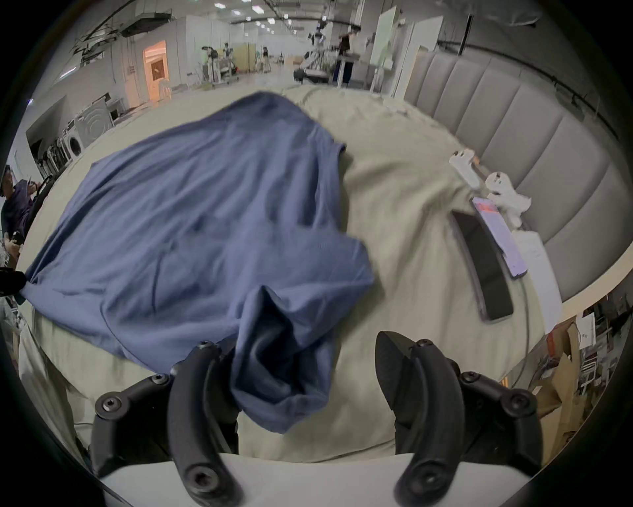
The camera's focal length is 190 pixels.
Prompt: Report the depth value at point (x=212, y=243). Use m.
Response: 0.16 m.

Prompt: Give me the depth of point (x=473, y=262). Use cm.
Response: 18 cm.

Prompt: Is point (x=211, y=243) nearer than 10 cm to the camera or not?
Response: No.

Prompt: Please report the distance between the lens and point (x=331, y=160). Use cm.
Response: 23 cm.

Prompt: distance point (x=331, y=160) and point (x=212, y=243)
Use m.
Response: 0.18 m.

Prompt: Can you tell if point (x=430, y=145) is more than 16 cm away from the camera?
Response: Yes.

